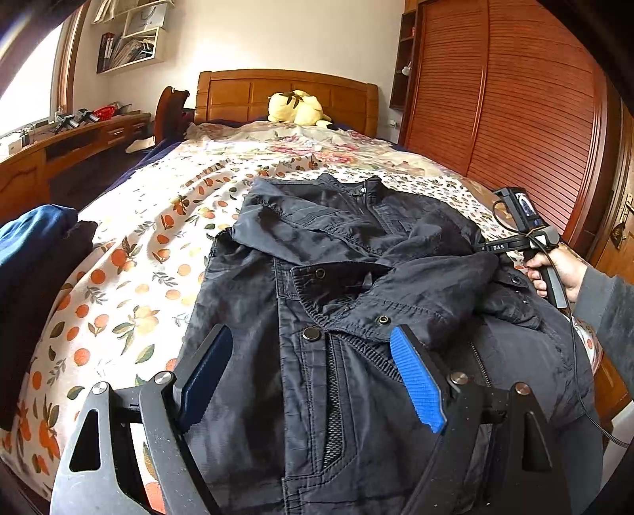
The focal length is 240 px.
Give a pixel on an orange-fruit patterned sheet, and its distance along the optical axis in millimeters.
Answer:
(159, 258), 277 millimeters

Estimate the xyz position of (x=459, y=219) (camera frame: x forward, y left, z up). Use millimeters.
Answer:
(471, -335, 107)

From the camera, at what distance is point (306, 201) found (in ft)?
1.393

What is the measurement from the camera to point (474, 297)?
0.207 m

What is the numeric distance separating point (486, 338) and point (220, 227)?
15.12 inches

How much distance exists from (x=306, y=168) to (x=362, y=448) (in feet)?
2.391

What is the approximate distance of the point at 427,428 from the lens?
123 mm

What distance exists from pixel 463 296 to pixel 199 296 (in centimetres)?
25.0

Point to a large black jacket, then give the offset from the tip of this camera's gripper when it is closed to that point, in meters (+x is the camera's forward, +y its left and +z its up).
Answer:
(357, 277), offset (0.110, -0.046, 0.024)

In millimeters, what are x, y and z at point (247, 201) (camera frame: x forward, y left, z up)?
(377, 102, 105)

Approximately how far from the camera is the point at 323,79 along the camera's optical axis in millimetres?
1509

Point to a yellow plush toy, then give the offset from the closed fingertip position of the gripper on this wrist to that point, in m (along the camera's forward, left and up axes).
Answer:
(297, 109), offset (1.285, 0.089, 1.106)

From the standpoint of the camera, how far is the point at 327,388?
148 millimetres

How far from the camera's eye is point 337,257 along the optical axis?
0.998 feet

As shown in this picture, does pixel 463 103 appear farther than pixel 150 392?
Yes

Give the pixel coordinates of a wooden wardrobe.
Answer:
[515, 99]

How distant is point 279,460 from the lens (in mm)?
102

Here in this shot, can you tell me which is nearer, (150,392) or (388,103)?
(150,392)

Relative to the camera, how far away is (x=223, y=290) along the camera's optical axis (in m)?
0.228

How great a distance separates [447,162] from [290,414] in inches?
60.46

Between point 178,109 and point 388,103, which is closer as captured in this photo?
point 178,109
